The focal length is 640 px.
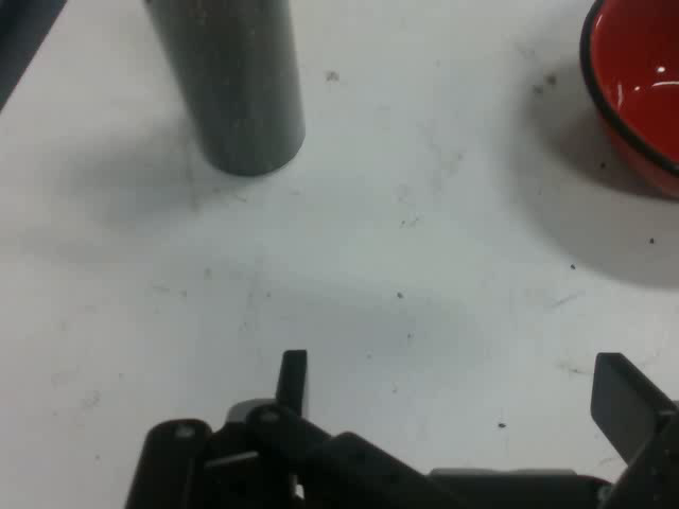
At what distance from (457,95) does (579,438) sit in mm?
207

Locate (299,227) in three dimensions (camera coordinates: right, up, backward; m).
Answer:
(-0.022, 0.015, -0.355)

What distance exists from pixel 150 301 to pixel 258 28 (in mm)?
150

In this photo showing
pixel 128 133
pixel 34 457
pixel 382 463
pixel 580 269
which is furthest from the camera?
pixel 128 133

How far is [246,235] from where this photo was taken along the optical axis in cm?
35.3

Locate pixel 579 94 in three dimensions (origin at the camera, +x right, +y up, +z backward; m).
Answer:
(0.144, 0.096, -0.389)

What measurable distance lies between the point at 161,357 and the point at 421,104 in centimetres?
21.0

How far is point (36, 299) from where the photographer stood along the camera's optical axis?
338 millimetres

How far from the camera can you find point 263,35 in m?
0.284

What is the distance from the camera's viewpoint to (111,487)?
0.971 ft

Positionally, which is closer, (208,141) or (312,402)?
(312,402)

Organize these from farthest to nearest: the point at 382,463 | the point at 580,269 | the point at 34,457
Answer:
the point at 580,269
the point at 34,457
the point at 382,463

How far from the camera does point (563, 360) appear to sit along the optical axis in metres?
0.318

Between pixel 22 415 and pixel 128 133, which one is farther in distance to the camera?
pixel 128 133

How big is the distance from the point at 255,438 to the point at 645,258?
11.07 inches

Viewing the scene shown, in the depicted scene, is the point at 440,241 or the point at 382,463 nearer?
the point at 382,463

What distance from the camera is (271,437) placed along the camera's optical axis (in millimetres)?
125

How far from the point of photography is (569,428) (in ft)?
0.995

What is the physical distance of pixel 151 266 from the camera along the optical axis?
0.345m

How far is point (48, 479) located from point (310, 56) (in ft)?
0.913

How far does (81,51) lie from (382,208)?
0.222 meters

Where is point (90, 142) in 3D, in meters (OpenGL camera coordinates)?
(-0.147, 0.066, -0.382)

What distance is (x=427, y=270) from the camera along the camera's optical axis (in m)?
0.341
